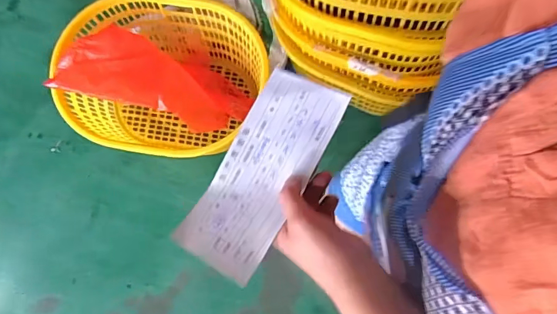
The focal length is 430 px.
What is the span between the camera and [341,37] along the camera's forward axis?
3.471 feet

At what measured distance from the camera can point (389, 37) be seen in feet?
3.297

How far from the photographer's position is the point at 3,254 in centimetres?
140.9

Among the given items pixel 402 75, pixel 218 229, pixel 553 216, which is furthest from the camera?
pixel 402 75

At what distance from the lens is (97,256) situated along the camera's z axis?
1.388 m

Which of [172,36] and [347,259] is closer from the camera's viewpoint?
[347,259]

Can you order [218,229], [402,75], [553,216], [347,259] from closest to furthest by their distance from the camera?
[553,216], [347,259], [218,229], [402,75]

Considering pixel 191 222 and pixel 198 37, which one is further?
pixel 198 37

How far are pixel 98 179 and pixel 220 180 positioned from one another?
44.13 inches

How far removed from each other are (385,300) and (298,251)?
85mm

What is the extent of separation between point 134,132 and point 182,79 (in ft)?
0.822

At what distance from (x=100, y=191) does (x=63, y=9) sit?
712 millimetres

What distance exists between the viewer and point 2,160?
1.404 m

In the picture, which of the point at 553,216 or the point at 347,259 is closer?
the point at 553,216

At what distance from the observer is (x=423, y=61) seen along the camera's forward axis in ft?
3.512

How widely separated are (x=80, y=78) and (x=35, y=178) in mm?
452

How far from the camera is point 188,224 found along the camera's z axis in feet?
1.413

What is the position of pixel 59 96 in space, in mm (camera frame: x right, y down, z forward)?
(-631, -173, 1224)

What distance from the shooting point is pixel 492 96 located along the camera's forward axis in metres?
0.270

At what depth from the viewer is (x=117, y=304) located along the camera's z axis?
4.374 ft

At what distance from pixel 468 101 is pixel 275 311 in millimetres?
1175

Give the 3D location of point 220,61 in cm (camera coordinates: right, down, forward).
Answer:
(-20.3, -33.2, 147.9)

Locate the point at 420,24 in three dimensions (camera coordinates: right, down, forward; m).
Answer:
(0.323, -0.299, 0.965)
